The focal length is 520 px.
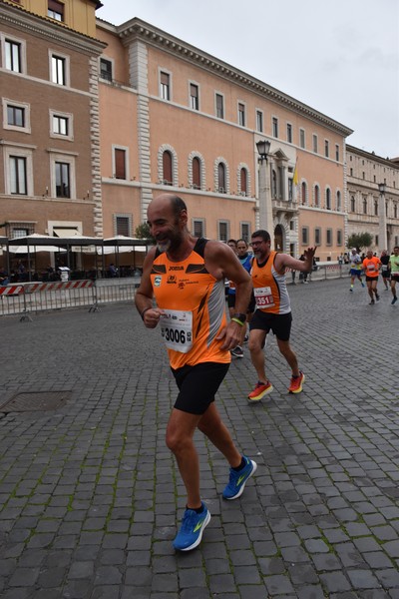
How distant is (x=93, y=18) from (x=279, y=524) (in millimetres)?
34881

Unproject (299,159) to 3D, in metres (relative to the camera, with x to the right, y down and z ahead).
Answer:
(10.63, -14.86, 55.00)

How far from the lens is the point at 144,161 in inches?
1387

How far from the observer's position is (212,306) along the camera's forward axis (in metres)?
3.15

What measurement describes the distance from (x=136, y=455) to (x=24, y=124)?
90.4ft

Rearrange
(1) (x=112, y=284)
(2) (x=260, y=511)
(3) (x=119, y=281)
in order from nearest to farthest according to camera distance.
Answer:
(2) (x=260, y=511) → (1) (x=112, y=284) → (3) (x=119, y=281)

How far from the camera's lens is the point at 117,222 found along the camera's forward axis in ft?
110

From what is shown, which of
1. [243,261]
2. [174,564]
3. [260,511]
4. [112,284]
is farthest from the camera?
[112,284]

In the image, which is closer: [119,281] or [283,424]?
[283,424]

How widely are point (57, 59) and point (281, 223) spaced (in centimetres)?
2804

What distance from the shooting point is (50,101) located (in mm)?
29031

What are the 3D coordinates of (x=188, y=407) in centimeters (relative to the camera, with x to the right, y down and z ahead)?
(-7, 61, 294)

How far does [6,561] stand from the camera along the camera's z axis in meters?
2.79

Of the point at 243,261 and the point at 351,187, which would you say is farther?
the point at 351,187

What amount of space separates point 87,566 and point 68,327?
11.0 meters

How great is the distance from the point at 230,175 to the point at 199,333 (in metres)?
42.4

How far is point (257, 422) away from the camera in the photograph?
5.03 metres

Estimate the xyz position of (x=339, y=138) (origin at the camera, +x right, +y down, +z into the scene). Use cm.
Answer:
(1721, -1978, 6369)

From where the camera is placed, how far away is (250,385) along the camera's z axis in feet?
21.5

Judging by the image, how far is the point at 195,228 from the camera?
40094mm

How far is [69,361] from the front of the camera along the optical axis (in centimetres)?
848

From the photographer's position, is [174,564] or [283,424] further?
[283,424]

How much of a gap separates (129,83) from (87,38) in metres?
5.35
